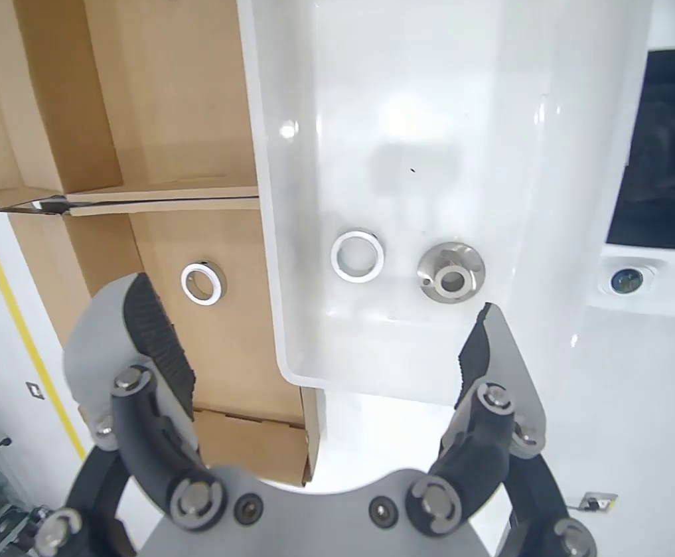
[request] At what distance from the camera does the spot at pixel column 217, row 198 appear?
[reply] 24.0cm
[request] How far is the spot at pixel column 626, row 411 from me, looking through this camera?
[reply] 100.9cm
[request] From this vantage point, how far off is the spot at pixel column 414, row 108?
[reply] 25.1cm
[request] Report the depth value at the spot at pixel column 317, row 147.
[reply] 27.6cm
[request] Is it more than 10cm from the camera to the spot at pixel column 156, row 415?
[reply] No
